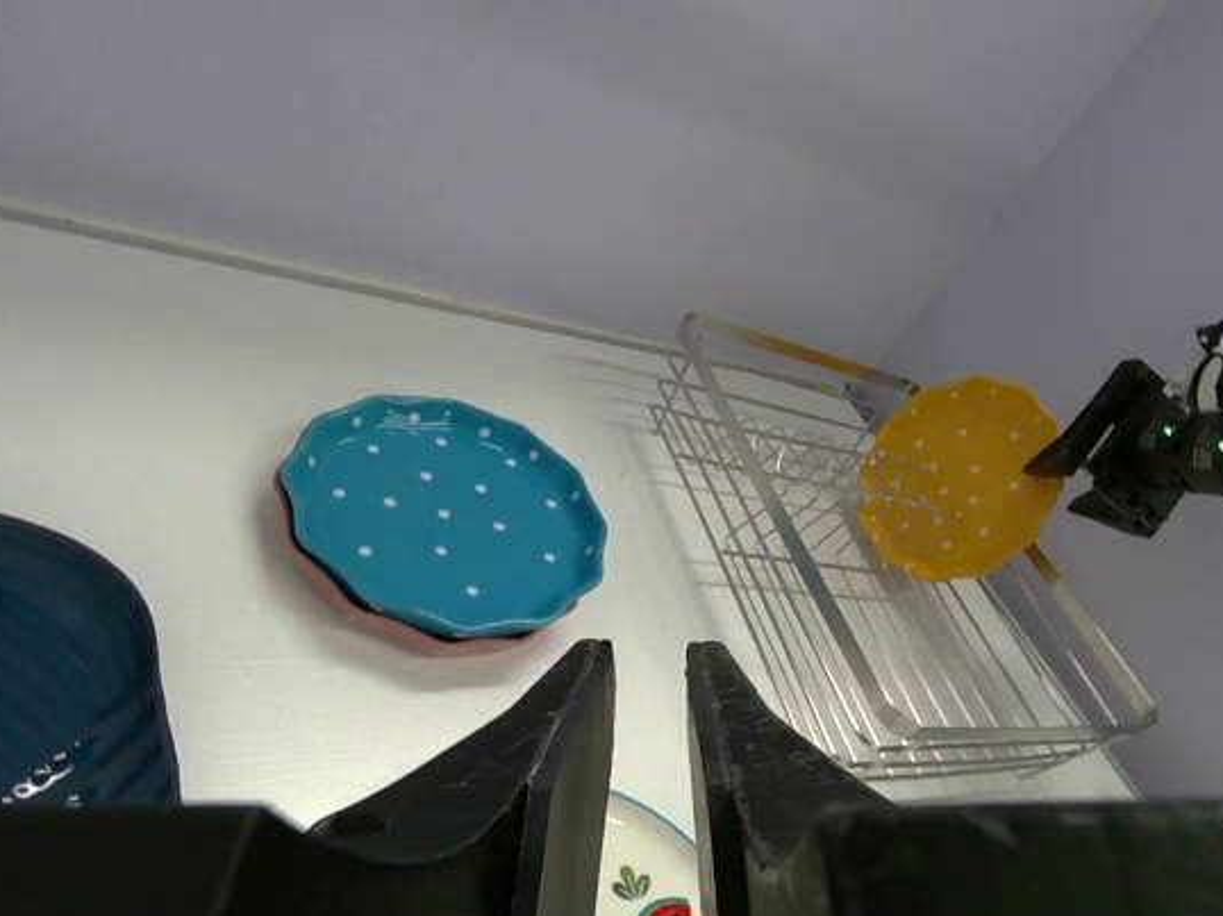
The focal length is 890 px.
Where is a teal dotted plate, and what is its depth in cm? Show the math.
Position in the image: (442, 514)
Edge pixels: (287, 455), (600, 580)
Size in the image = √((600 − 287)² + (580 − 455)²) = 337 px
Physical size ≈ 19.5 cm
Distance = focal length × physical size ÷ size in the image = 890 × 19.5 ÷ 337 = 51.5 cm
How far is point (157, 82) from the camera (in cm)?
58.2
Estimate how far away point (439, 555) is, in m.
0.526
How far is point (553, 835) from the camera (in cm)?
8.7
